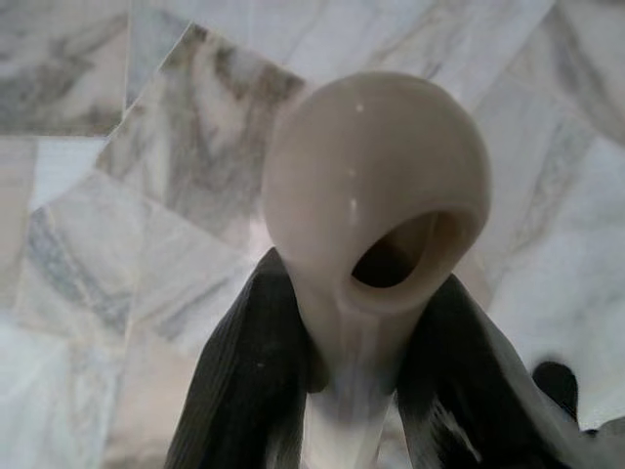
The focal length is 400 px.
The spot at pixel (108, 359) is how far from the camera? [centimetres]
The depth is 71.0 cm.
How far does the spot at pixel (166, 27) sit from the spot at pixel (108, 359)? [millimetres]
634 mm
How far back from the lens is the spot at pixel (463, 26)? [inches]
Somewhere near 27.2 in.
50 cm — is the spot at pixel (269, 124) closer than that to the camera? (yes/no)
No
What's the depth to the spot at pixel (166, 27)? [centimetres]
Approximately 77.5 cm.
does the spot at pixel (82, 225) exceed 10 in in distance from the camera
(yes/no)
Yes
